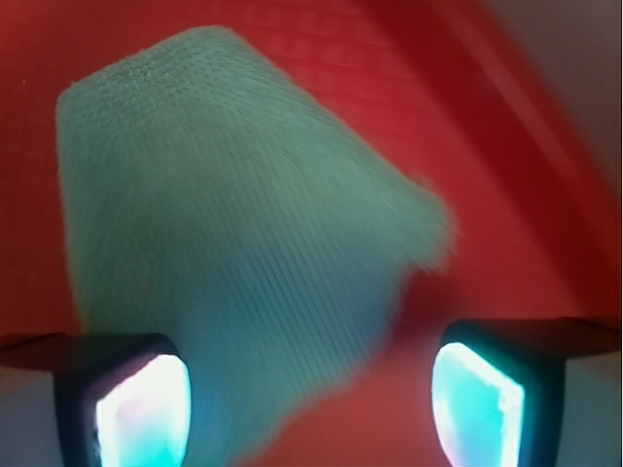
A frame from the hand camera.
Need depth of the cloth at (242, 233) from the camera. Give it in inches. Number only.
3.7
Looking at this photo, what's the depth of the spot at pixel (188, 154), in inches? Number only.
3.6
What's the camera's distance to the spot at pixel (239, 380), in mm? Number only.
93
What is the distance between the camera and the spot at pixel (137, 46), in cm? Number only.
9.1
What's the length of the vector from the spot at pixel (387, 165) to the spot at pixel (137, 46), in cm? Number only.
8.3
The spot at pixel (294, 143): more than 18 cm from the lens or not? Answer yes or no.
no
